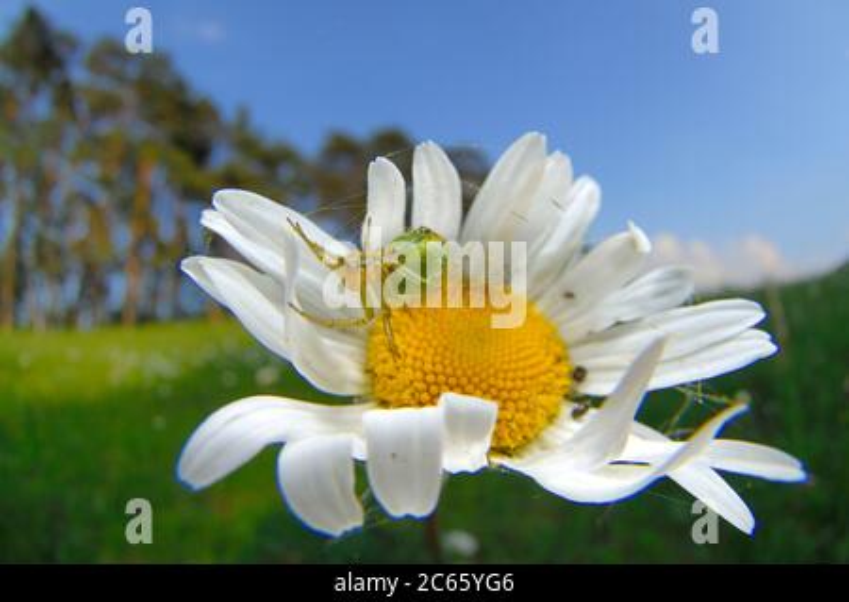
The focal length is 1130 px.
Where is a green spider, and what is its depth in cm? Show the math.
Position in the image: (372, 265)
Opposite edges: (291, 306), (444, 242)
Apparent size = sqrt((444 - 291)^2 + (306 - 242)^2) = 166 px
Actual size: about 1.3 cm
Depth = focal length * actual size / apparent size = 1130 * 1.3 / 166 = 8.8 cm
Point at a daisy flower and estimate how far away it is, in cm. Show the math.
Position in the image: (472, 359)
Opposite edges: (183, 268), (766, 353)
Apparent size = sqrt((766 - 183)^2 + (353 - 268)^2) = 589 px
Actual size: about 4.6 cm
Depth = focal length * actual size / apparent size = 1130 * 4.6 / 589 = 8.8 cm
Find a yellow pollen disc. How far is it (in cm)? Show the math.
Position in the image: (472, 367)
Opposite edges: (368, 344), (568, 385)
Apparent size = sqrt((568 - 368)^2 + (385 - 344)^2) = 204 px
Actual size: about 1.6 cm
Depth = focal length * actual size / apparent size = 1130 * 1.6 / 204 = 8.9 cm
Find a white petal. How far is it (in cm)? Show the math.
Position in the image: (615, 474)
Opposite edges: (500, 463), (744, 410)
Apparent size = sqrt((744 - 500)^2 + (463 - 410)^2) = 250 px
Actual size: about 1.7 cm
Depth = focal length * actual size / apparent size = 1130 * 1.7 / 250 = 7.7 cm
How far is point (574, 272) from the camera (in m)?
0.100
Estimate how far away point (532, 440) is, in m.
0.090
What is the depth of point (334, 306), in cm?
9.2
